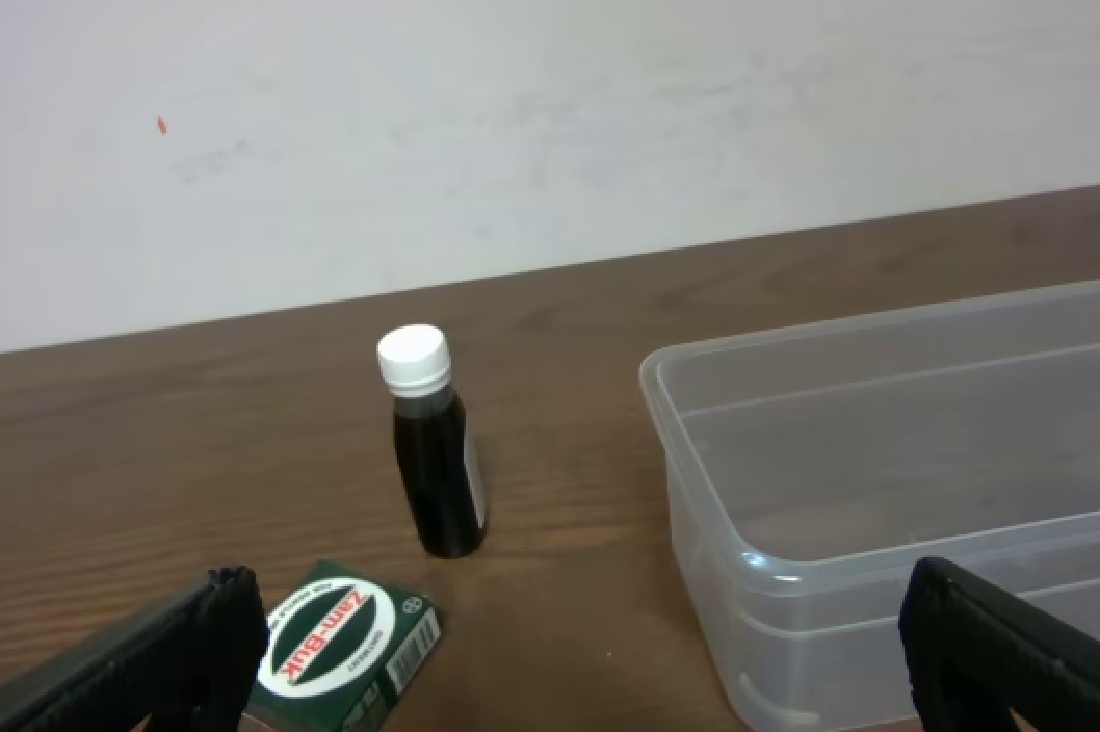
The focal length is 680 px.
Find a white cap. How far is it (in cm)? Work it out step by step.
Location: (410, 348)
Opposite edges: (380, 369), (447, 352)
Apparent span = sqrt((447 - 380)**2 + (369 - 352)**2) = 69 px
Actual span ~ 3.0 cm
Depth = focal length * actual span / apparent span = 680 * 3.0 / 69 = 29.6 cm
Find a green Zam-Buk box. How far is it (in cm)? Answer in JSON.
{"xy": [356, 631], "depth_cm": 27.9}
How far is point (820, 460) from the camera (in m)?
0.34
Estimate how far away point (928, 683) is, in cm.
8.8
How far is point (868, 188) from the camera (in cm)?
63.7
